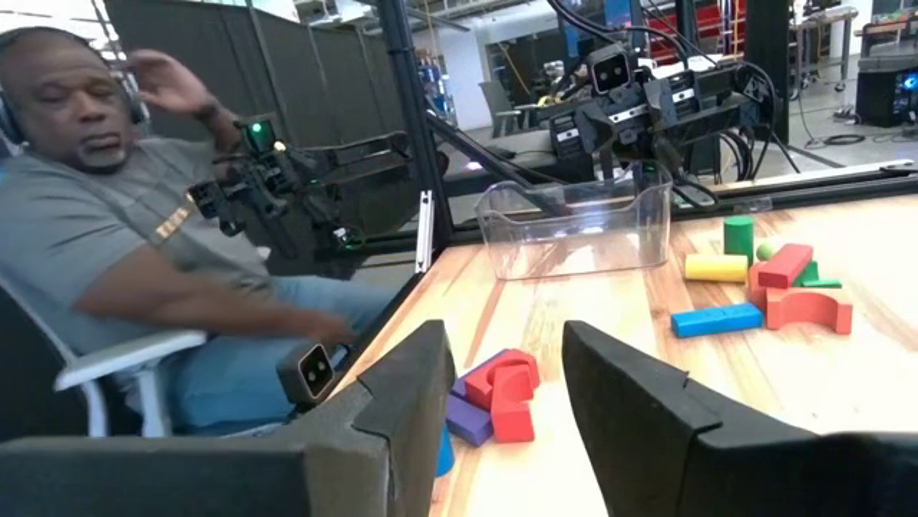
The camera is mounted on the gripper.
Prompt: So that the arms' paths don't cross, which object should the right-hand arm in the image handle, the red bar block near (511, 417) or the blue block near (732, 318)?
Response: the blue block

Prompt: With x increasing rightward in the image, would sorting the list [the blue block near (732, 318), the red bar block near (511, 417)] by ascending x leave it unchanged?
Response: no

